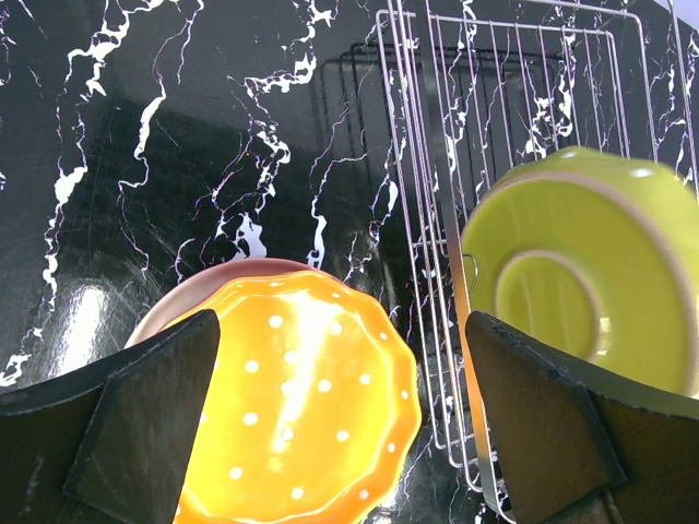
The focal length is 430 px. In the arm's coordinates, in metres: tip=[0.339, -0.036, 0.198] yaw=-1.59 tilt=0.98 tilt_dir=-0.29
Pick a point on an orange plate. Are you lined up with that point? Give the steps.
Orange plate: at (309, 426)
Where the gripper would land if lowered vertically: (263, 306)
Offset right in the picture: about 0.037 m
Offset up in the picture: about -0.085 m
Picture right, in the arm's axes = (cos(yaw), sin(yaw)) = (cos(-1.59), sin(-1.59)) = (-0.019, -1.000)
Picture up, in the arm's axes = (-sin(yaw), cos(yaw)) = (1.000, -0.019)
Move = offset right * picture right + offset up * picture up = 0.037 * (-0.019, -1.000) + (-0.085) * (1.000, -0.019) = (-0.086, -0.035) m
Target = tip + move = (0.339, -0.036) + (-0.086, -0.035) = (0.253, -0.071) m
Distance to move = sqrt((-0.086)^2 + (-0.035)^2) = 0.093 m
Lined up (within 0.02 m)? 0.093 >= 0.02, so no
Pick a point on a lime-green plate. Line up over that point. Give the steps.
Lime-green plate: at (581, 240)
Where the gripper would land if lowered vertically: (263, 306)
Offset right in the picture: about 0.125 m
Offset up in the picture: about 0.036 m
Picture right, in the arm's axes = (cos(yaw), sin(yaw)) = (cos(-1.59), sin(-1.59)) = (-0.019, -1.000)
Picture up, in the arm's axes = (-sin(yaw), cos(yaw)) = (1.000, -0.019)
Move = offset right * picture right + offset up * picture up = 0.125 * (-0.019, -1.000) + 0.036 * (1.000, -0.019) = (0.034, -0.126) m
Target = tip + move = (0.339, -0.036) + (0.034, -0.126) = (0.373, -0.162) m
Distance to move = sqrt(0.034^2 + (-0.126)^2) = 0.131 m
Lined up already (within 0.02 m)? 0.131 >= 0.02, so no
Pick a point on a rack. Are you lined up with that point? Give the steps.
Rack: at (488, 95)
Where the gripper would land if lowered vertically: (263, 306)
Offset right in the picture: about 0.220 m
Offset up in the picture: about 0.204 m
Picture right, in the arm's axes = (cos(yaw), sin(yaw)) = (cos(-1.59), sin(-1.59)) = (-0.019, -1.000)
Picture up, in the arm's axes = (-sin(yaw), cos(yaw)) = (1.000, -0.019)
Move = offset right * picture right + offset up * picture up = 0.220 * (-0.019, -1.000) + 0.204 * (1.000, -0.019) = (0.200, -0.224) m
Target = tip + move = (0.339, -0.036) + (0.200, -0.224) = (0.539, -0.260) m
Distance to move = sqrt(0.200^2 + (-0.224)^2) = 0.300 m
Lined up (within 0.02 m)? 0.300 >= 0.02, so no
